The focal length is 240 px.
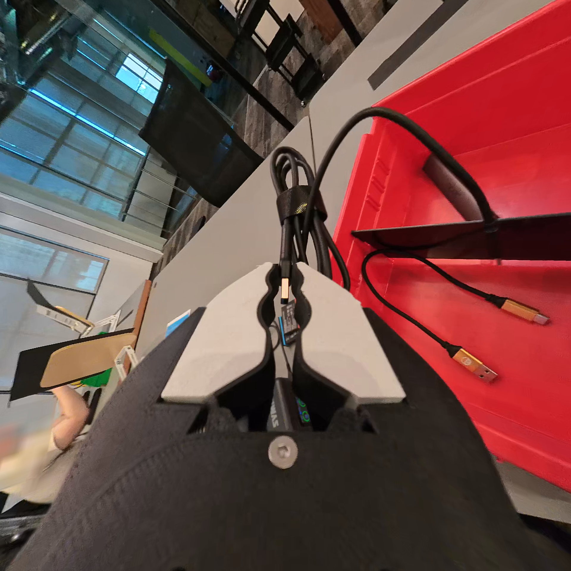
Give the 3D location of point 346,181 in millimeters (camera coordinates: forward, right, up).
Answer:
(416, 106, 181)

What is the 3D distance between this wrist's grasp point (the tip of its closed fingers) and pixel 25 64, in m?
6.59

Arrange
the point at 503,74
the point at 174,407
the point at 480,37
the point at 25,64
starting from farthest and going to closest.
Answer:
the point at 25,64 → the point at 480,37 → the point at 503,74 → the point at 174,407

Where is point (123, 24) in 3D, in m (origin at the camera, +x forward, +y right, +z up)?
(3.650, -2.472, 3.977)

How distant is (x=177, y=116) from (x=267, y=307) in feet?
3.62

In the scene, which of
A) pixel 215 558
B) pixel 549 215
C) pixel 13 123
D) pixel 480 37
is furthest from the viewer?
pixel 13 123

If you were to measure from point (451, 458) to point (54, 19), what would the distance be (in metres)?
6.95

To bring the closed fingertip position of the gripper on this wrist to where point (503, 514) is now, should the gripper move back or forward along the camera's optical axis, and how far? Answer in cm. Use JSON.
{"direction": "back", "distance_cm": 9.9}

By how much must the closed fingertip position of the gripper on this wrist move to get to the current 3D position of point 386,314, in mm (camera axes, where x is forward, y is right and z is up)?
(141, 120, -45)

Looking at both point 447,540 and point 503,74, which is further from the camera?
point 503,74

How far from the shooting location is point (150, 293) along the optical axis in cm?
135.5

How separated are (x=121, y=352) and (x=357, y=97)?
1139mm

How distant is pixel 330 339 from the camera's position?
0.08m

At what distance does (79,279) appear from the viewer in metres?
4.03

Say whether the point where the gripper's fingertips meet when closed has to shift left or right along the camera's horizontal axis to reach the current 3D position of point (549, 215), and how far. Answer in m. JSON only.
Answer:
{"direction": "right", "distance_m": 0.157}

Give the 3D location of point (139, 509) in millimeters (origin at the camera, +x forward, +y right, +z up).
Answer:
(41, -25, -39)

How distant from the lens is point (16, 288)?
351.3 centimetres

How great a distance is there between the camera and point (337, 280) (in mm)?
242

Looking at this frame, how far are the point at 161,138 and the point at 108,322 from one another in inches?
54.80

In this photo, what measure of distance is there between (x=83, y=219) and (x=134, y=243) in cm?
80.4

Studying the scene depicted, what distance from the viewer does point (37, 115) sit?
439.1 cm

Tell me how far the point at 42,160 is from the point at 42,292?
96.50 inches

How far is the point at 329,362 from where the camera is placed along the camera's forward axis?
72 millimetres

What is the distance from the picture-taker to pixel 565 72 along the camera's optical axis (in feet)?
0.61

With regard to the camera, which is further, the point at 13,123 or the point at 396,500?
the point at 13,123

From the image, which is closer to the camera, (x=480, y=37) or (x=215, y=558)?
(x=215, y=558)

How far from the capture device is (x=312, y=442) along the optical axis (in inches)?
1.98
